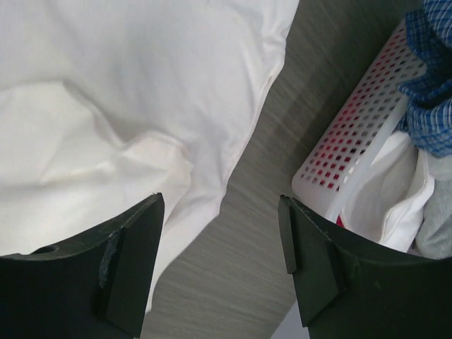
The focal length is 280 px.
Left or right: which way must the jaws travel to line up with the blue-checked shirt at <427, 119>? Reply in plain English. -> right
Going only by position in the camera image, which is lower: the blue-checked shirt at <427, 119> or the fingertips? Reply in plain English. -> In the camera image, the fingertips appear lower than the blue-checked shirt at <427, 119>.
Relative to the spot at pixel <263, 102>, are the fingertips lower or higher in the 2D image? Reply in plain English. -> The fingertips are lower in the 2D image.
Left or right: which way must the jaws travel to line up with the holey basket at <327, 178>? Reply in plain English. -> right
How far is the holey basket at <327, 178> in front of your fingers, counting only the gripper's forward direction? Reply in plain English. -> I'd say 0.094 m.
